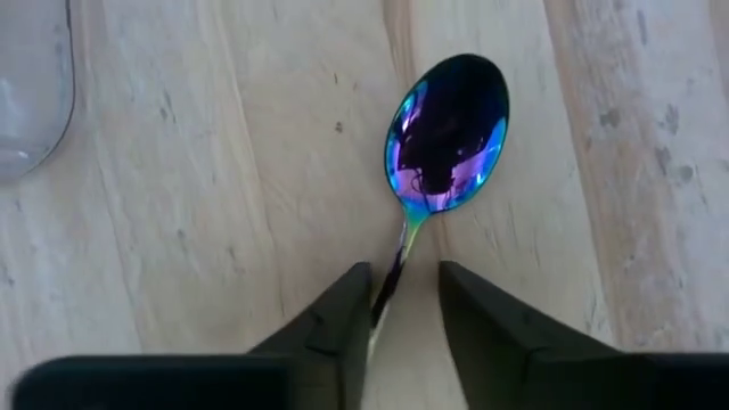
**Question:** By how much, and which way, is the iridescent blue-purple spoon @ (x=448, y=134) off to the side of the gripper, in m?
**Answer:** Right 0.011 metres.

